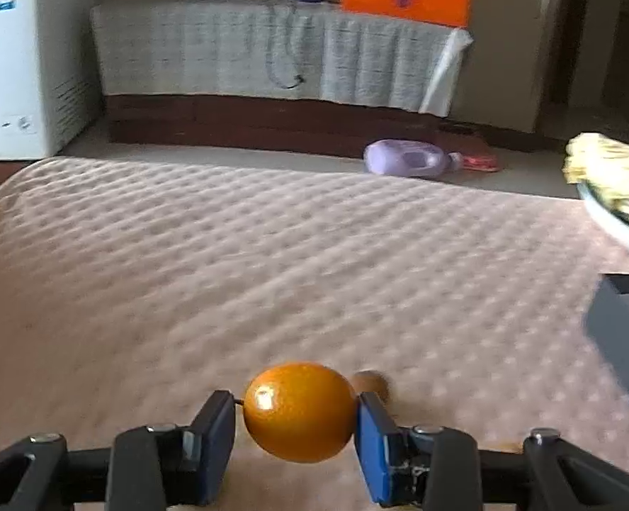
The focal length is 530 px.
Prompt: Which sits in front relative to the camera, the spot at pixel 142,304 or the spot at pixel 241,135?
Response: The spot at pixel 142,304

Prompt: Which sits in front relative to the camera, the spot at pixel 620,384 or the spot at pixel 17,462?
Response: The spot at pixel 17,462

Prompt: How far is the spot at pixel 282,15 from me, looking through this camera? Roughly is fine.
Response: Around 1.5 meters

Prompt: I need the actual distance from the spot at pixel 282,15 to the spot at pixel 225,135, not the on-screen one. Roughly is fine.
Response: Around 0.4 meters

